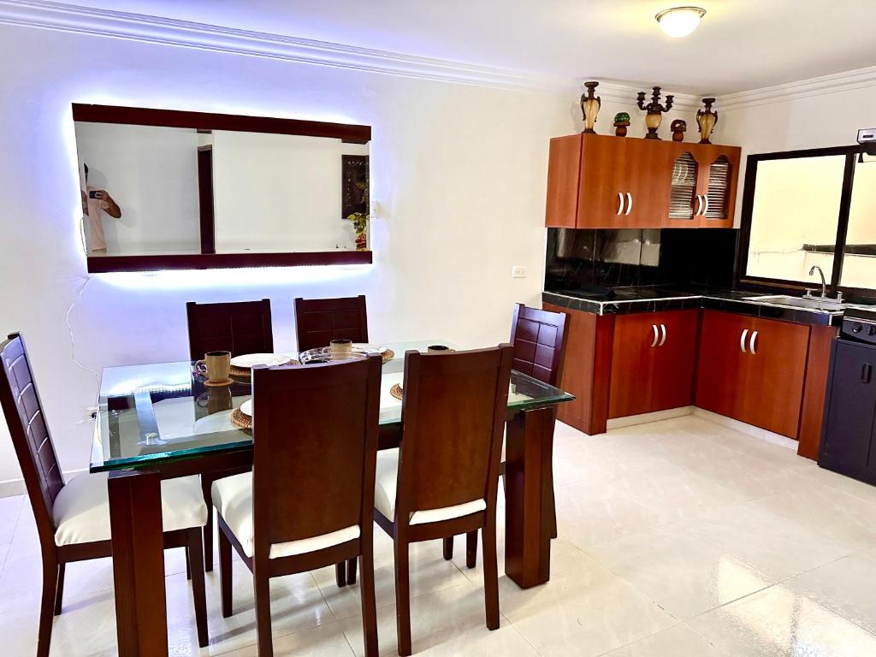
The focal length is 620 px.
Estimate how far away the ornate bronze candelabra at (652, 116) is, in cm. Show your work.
Endpoints: (655, 86), (655, 139)
True size ~ 37.3 cm
Size in pixels = 139 - 86 = 53 px
Distance from the camera = focal length * true size / size in pixels = 620 * 37.3 / 53 = 436.3 cm
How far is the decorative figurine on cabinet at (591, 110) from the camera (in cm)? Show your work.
Endpoints: (590, 80), (590, 133)
True size ~ 35.3 cm
Size in pixels = 133 - 80 = 53 px
Distance from the camera = focal length * true size / size in pixels = 620 * 35.3 / 53 = 412.9 cm
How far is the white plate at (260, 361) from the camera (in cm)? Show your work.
Endpoints: (230, 364), (291, 358)
True size ~ 25.6 cm
Size in pixels = sqrt((291 - 230)**2 + (364 - 358)**2) = 61 px
Distance from the camera = focal length * true size / size in pixels = 620 * 25.6 / 61 = 260.2 cm
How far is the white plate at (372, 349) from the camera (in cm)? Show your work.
Endpoints: (352, 345), (387, 350)
True size ~ 16.3 cm
Size in pixels = sqrt((387 - 352)**2 + (350 - 345)**2) = 35 px
Distance from the camera = focal length * true size / size in pixels = 620 * 16.3 / 35 = 288.7 cm
